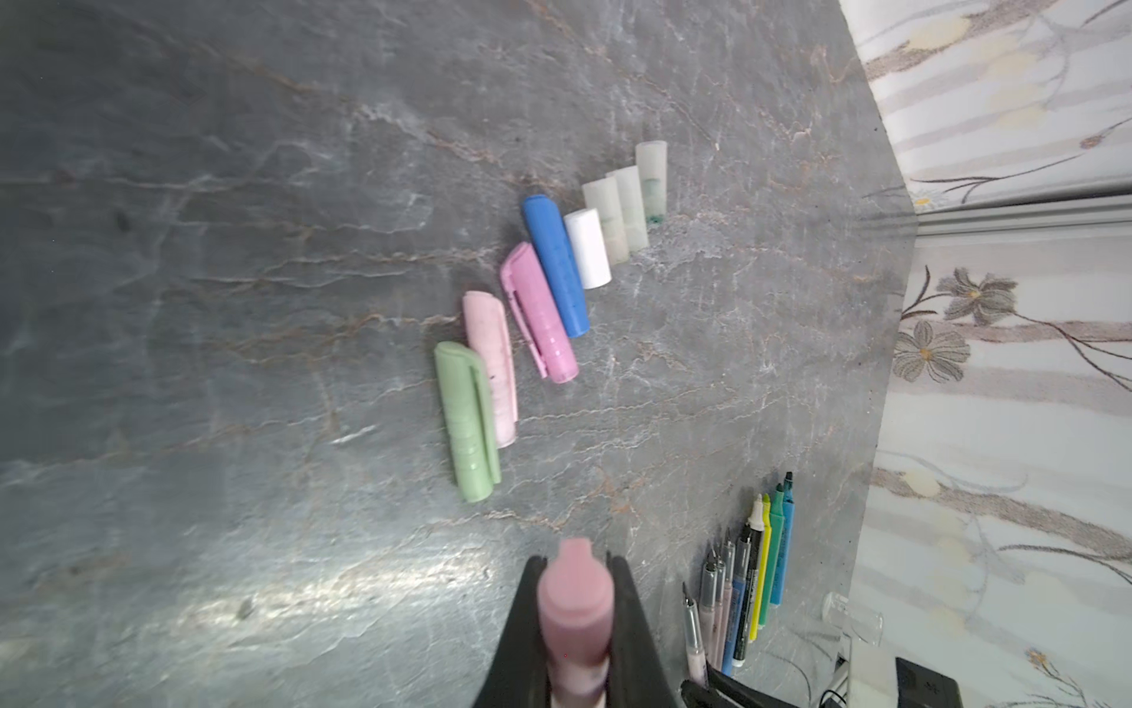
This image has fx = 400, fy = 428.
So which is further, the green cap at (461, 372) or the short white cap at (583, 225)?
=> the short white cap
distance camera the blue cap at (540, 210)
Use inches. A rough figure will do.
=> 6 in
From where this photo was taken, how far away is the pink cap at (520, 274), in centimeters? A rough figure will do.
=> 16 cm
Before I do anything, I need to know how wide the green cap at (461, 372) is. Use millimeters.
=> 17 mm
